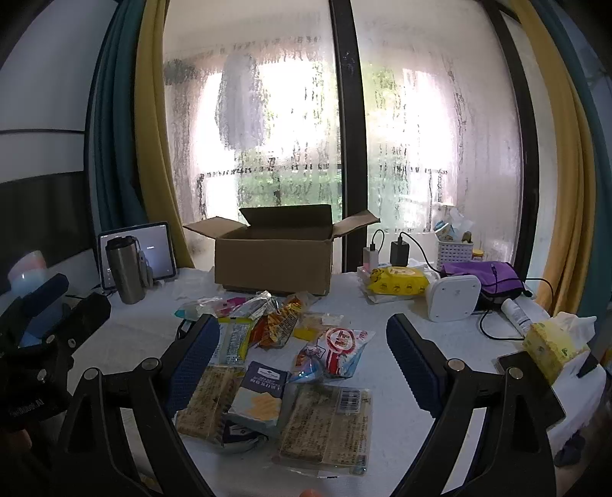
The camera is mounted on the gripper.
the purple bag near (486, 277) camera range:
0.398 m
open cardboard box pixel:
(274, 260)
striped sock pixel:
Striped sock not visible
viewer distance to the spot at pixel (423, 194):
0.683 m
